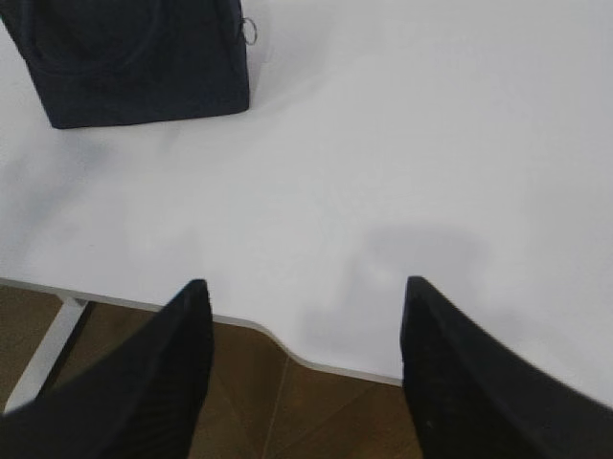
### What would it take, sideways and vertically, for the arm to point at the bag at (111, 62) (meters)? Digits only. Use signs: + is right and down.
(-0.186, -0.014)

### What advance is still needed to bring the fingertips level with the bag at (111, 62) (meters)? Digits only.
0.402

